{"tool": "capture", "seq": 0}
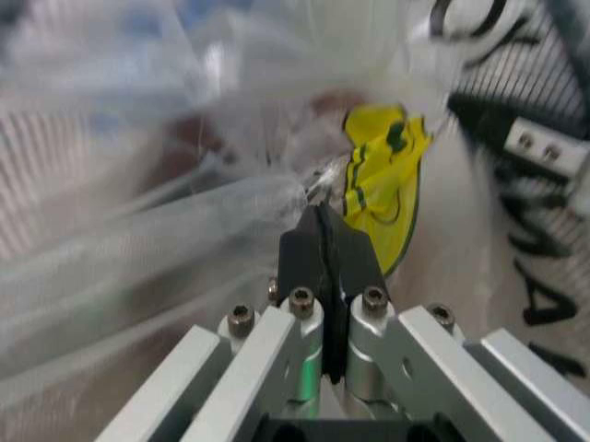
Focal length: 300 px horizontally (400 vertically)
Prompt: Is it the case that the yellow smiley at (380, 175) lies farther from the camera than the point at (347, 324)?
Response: yep

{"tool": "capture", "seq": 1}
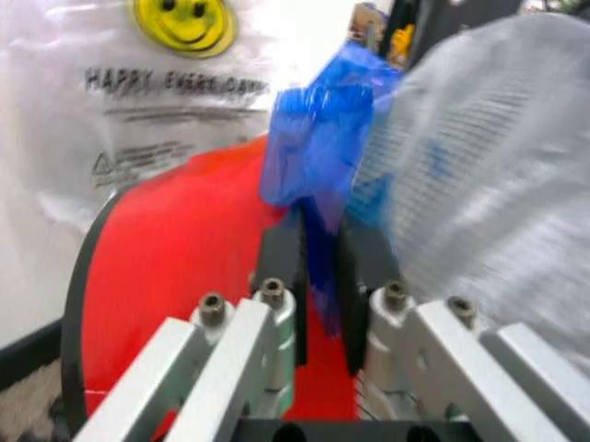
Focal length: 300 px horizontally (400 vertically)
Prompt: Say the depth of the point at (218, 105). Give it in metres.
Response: 0.396

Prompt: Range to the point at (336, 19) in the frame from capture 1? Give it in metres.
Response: 0.670

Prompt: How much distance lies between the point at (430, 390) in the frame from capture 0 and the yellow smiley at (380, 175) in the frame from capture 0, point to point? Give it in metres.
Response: 0.093

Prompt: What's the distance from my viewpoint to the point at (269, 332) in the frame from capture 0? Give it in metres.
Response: 0.072

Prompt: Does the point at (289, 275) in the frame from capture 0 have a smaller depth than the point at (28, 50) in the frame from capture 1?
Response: yep

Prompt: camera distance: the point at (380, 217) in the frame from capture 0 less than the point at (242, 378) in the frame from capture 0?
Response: nope

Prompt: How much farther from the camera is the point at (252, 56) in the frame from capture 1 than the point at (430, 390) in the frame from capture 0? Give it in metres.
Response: 0.336

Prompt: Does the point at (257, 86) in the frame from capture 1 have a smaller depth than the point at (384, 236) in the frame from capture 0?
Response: nope

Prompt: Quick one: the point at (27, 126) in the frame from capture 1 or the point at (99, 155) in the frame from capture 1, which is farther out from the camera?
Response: point at (99, 155) in the frame from capture 1

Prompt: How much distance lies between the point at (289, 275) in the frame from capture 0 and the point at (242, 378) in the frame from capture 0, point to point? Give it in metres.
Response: 0.036

